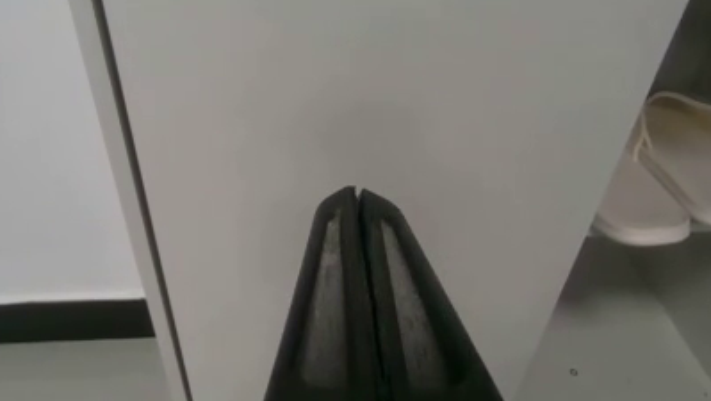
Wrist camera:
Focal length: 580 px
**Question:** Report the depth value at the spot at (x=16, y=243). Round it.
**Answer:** 28 in.

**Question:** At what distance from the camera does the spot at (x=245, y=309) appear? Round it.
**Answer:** 15 in.

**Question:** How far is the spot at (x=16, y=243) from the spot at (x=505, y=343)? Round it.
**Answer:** 24 in.

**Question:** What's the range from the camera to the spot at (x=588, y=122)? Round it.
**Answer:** 13 in.

